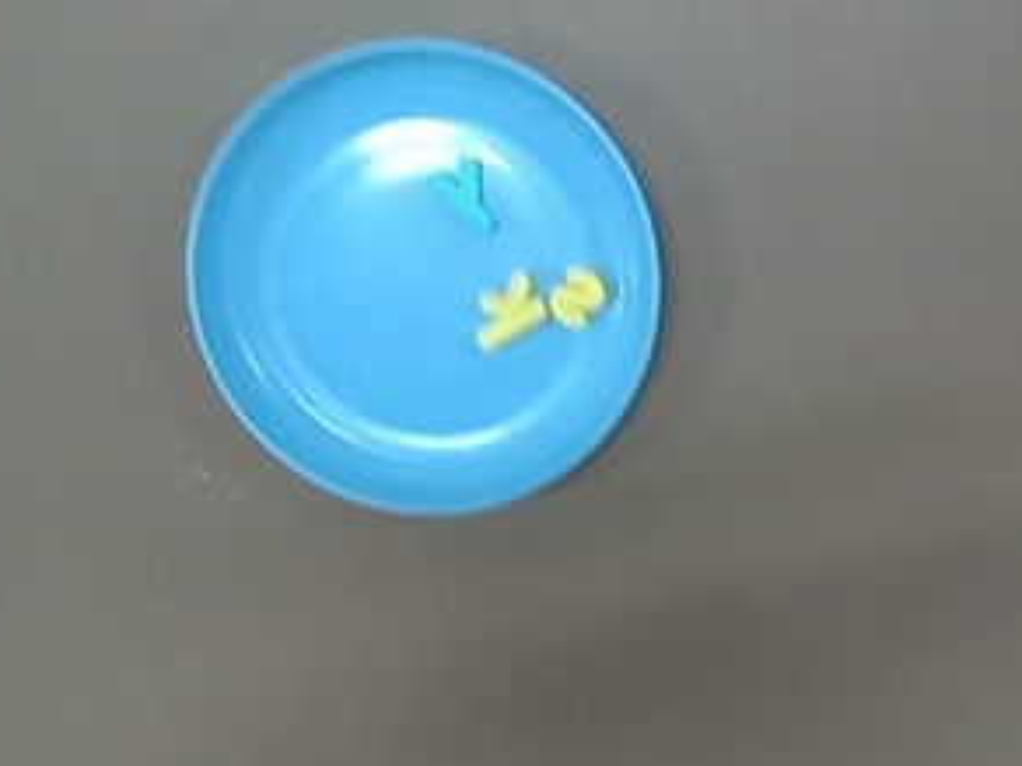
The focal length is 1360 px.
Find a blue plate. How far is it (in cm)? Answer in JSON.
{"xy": [425, 274], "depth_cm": 58.3}
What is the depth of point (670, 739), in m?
0.63
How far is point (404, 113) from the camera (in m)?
0.57
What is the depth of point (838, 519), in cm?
61.3
